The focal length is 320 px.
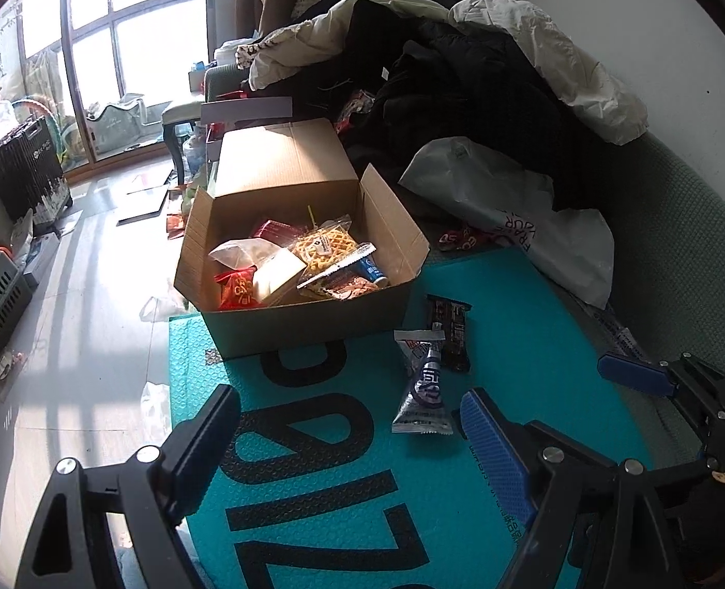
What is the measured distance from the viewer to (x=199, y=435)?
79 mm

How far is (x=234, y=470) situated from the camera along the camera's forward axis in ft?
0.87

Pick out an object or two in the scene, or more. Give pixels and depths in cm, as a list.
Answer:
- red wrapper [463,240]: 52.3 cm
- dark brown packet [450,333]: 38.1 cm
- white plastic bag [530,227]: 49.9 cm
- open cardboard box [298,326]: 33.8 cm
- teal padded mat [349,522]: 24.6 cm
- silver-and-purple packet [424,393]: 30.6 cm

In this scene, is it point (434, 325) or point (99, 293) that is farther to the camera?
point (99, 293)

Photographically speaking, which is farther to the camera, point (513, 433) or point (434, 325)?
point (434, 325)

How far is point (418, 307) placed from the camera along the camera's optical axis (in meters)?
0.43

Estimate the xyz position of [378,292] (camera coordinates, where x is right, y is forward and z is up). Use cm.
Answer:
(1.7, 33.2, 0.2)

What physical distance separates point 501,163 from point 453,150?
4.73 inches

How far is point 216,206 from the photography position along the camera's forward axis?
0.44 metres

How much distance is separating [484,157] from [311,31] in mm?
472

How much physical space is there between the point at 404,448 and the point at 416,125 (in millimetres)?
459

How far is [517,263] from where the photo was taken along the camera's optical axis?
19.83 inches

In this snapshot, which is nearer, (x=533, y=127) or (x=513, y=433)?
(x=513, y=433)

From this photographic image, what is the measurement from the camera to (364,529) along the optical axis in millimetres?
242

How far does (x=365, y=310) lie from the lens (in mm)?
350

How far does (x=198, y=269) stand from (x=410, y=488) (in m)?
0.33

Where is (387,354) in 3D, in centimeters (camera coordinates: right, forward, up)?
(3.0, 38.1, -7.3)

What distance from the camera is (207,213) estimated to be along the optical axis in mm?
393
